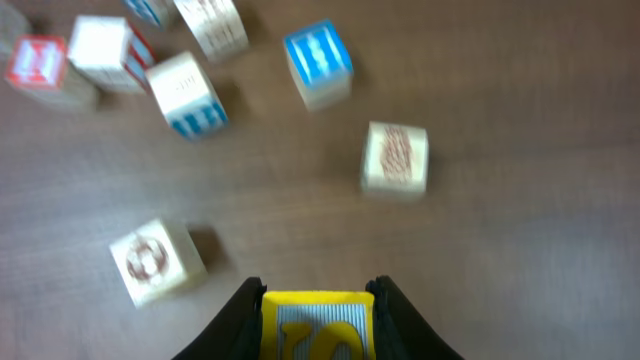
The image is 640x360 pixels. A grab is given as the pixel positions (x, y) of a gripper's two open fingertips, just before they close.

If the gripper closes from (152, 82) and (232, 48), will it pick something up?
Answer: No

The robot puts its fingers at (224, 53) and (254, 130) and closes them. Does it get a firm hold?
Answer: No

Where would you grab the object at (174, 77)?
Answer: [[157, 123], [234, 88]]

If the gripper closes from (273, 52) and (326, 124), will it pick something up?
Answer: Yes

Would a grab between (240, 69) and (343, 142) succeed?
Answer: No

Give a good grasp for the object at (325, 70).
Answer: [[280, 92], [356, 60]]

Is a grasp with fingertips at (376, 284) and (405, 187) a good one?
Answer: No

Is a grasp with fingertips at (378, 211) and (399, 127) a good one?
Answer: Yes

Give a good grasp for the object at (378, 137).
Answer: [[343, 162], [435, 175]]

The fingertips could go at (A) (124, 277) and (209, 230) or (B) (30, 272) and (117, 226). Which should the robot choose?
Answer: A

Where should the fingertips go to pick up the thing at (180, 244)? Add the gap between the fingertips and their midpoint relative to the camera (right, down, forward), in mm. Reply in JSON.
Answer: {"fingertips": [[113, 232], [231, 295]], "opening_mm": 78, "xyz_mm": [-83, 46, 181]}

